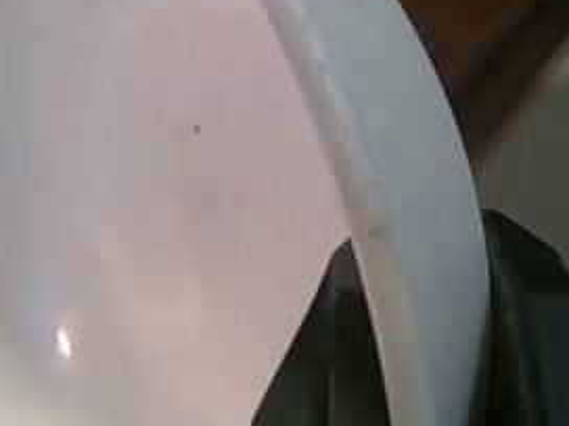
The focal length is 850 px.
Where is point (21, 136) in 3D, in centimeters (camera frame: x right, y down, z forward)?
(-4.9, -1.4, 16.0)

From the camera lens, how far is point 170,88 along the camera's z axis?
14.1 centimetres

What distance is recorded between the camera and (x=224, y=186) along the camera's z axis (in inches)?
5.52

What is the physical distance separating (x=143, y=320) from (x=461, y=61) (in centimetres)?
18.6

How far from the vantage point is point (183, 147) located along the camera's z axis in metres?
0.144

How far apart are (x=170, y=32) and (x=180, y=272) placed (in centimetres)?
4.4

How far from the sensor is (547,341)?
0.076 metres

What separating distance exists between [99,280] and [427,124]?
0.103 metres

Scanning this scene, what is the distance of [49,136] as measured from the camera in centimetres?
15.9

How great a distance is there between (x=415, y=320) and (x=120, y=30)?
95 millimetres

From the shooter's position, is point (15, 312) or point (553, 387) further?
point (15, 312)

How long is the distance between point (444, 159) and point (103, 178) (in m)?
0.094

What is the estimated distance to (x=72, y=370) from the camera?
0.167 meters

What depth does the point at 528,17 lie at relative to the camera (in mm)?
335

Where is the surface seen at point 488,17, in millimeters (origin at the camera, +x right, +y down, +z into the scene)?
(80, -77, 324)

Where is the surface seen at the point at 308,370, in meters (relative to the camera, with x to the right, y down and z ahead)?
(0.002, 0.014, 0.078)

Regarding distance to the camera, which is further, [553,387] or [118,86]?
[118,86]

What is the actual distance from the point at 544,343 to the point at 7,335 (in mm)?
120

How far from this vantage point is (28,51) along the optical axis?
151 mm

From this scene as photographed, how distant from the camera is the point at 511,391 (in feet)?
0.245
